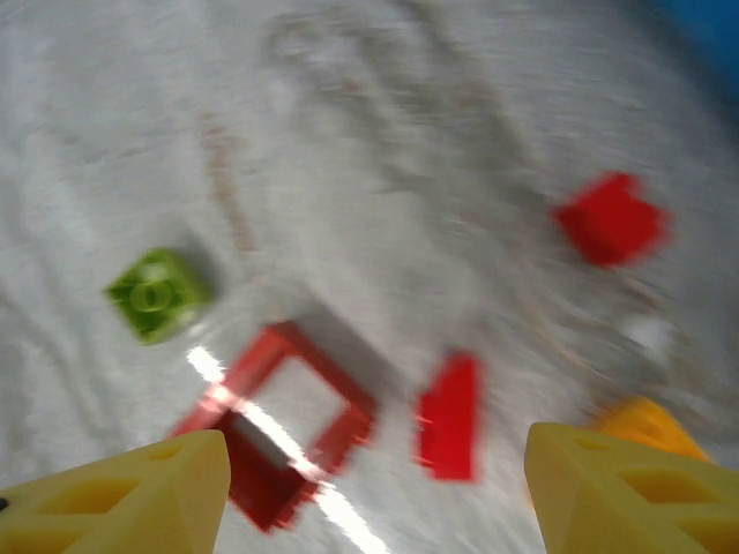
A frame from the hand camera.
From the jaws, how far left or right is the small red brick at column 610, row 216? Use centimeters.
right 8.9
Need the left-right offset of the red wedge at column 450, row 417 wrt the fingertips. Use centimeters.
right 3.0
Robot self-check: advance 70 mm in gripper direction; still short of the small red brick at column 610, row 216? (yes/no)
Yes.
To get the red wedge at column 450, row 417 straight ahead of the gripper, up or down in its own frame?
down
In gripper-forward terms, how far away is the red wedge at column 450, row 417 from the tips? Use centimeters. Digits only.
6.4
